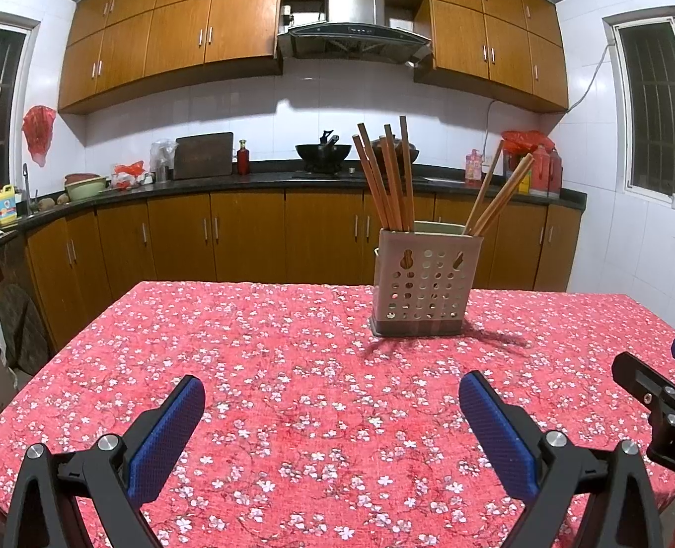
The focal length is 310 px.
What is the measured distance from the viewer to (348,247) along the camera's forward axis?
1.552 m

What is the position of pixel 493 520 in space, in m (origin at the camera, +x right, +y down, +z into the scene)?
(0.117, 0.180, 0.148)

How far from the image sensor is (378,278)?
38.6cm

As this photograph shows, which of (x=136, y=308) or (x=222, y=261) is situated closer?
(x=136, y=308)

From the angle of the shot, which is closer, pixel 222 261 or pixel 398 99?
pixel 222 261

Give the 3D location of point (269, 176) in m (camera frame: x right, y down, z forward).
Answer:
(-0.372, -0.541, 1.606)

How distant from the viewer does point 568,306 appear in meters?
0.505

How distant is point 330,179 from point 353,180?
11.7cm

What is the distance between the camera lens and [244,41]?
129.9 centimetres

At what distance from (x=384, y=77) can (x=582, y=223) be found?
5.545 ft

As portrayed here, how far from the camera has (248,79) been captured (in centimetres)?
170.0

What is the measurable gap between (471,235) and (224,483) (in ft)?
1.230

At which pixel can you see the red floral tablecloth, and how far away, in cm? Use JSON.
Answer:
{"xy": [313, 412], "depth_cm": 26.8}

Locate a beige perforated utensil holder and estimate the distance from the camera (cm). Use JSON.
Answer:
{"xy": [425, 285], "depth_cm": 38.0}

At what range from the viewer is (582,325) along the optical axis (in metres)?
0.426

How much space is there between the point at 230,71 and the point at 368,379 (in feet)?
6.453

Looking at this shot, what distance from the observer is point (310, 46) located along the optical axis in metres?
1.470

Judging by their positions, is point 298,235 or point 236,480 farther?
point 298,235

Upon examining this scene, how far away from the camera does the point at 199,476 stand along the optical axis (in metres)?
0.184
